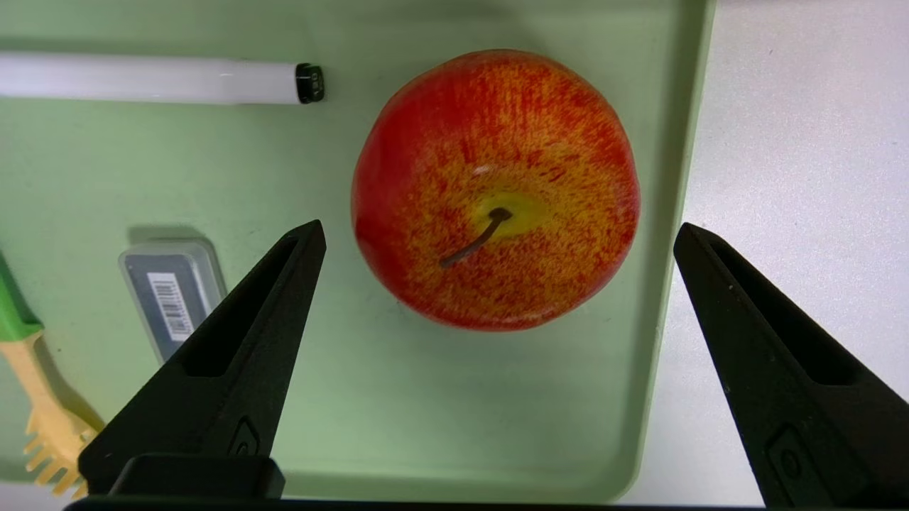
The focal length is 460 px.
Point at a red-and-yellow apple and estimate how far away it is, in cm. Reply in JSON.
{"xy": [494, 188], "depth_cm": 10.7}
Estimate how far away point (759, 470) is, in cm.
8.3
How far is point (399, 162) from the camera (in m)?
0.11
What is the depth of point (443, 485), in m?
0.25
